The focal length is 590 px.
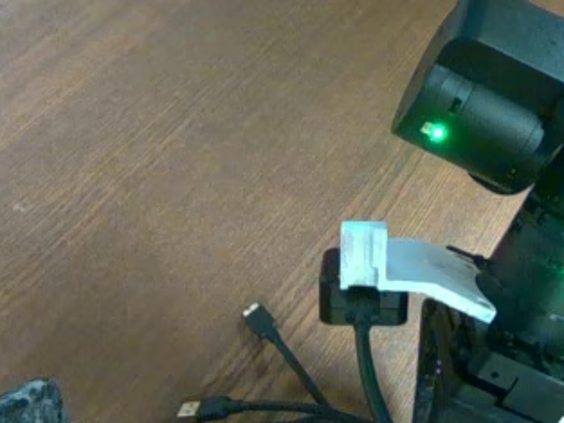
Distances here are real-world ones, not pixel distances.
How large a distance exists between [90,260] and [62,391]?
0.09m

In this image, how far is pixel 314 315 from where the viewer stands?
1.340ft

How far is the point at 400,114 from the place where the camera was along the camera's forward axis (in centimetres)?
24.4

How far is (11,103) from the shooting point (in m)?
0.50

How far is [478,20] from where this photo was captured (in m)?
0.21

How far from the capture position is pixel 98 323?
0.40 meters

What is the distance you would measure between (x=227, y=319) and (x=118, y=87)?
9.20 inches

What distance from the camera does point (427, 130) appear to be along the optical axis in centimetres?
23.1

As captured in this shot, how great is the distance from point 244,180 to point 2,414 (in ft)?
1.27

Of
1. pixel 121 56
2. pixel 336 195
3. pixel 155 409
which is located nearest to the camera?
pixel 155 409

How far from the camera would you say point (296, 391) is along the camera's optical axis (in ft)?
1.25

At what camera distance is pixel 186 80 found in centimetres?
52.5

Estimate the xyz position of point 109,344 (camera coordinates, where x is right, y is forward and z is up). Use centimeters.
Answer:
(-11.0, 39.6, -8.6)

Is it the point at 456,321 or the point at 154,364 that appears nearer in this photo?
the point at 456,321

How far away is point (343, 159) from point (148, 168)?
0.15m

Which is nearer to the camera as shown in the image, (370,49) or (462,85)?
(462,85)

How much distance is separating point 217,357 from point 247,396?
3.3 cm

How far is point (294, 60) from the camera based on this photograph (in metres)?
0.54

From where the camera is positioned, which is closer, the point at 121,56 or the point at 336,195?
the point at 336,195

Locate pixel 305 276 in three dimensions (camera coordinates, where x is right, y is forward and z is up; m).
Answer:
(0.018, 0.425, -0.047)

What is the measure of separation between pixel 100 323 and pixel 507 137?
295 mm

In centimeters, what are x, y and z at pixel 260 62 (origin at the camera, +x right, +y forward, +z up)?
(-1.8, 54.0, 13.6)

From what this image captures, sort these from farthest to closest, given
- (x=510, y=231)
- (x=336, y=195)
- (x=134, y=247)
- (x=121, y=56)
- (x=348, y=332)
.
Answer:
(x=121, y=56)
(x=336, y=195)
(x=134, y=247)
(x=348, y=332)
(x=510, y=231)
